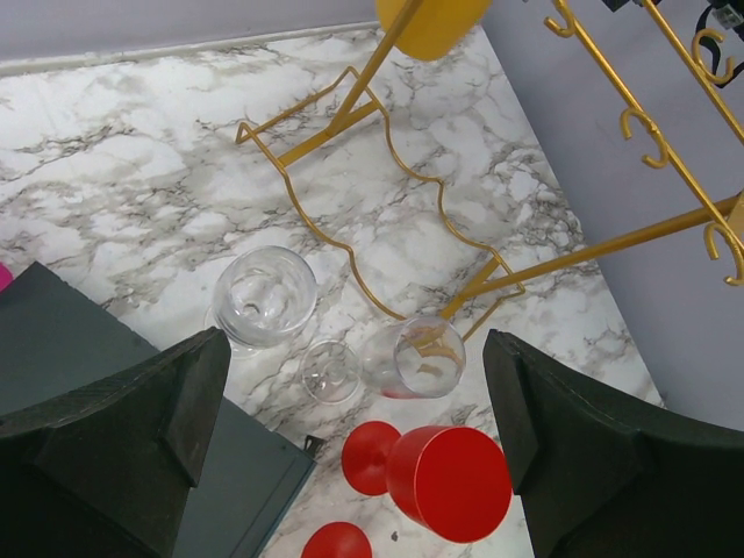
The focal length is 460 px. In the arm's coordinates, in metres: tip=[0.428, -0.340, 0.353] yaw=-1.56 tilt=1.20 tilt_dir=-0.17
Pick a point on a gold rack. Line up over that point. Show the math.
Gold rack: pixel (724, 215)
Going straight down, the gripper lands at: (228, 393)
Offset right in the picture: about 0.236 m
Offset up in the picture: about 0.090 m
Picture right, in the arm's axes = (cos(yaw), sin(yaw)) = (cos(-1.56), sin(-1.56)) = (0.011, -1.000)
Picture up, in the arm's axes = (-sin(yaw), cos(yaw)) = (1.000, 0.011)
Move = offset right * picture right + offset up * picture up = 0.236 * (0.011, -1.000) + 0.090 * (1.000, 0.011) = (0.093, -0.235) m
Target = tip + move = (0.428, -0.340) + (0.093, -0.235) = (0.521, -0.575) m
Distance to move = sqrt(0.093^2 + (-0.235)^2) = 0.253 m
Lined up to begin with (within 0.02 m)? 0.253 >= 0.02, so no
